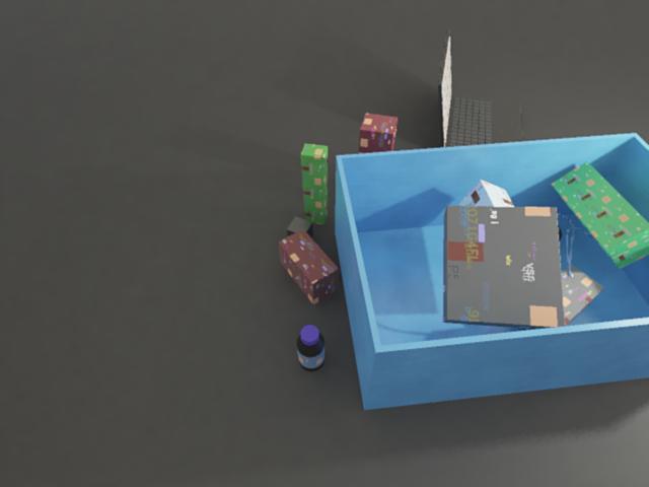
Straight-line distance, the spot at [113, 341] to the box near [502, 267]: 701 mm.
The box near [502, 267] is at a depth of 609 mm.
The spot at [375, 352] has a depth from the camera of 509 mm.
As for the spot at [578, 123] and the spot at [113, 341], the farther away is the spot at [578, 123].
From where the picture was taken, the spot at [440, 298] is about 812 mm away.
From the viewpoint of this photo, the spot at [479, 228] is 630 mm away.
